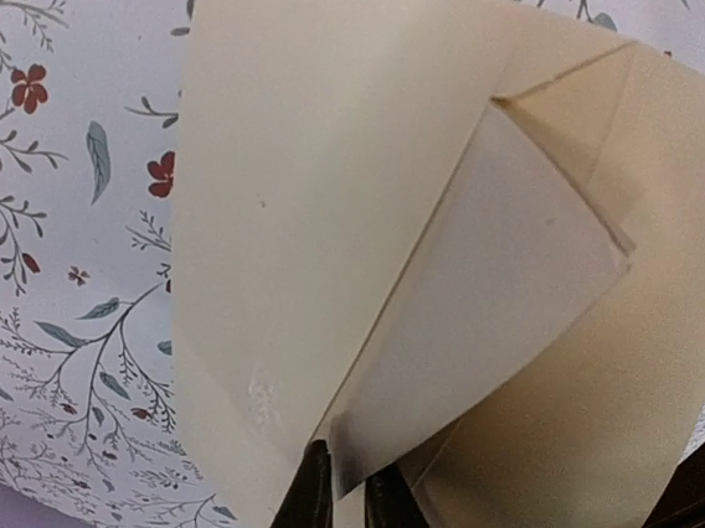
(1) State the distance between the gripper fingertips and the envelope at (570, 451).
Solution: About 2.1 inches.
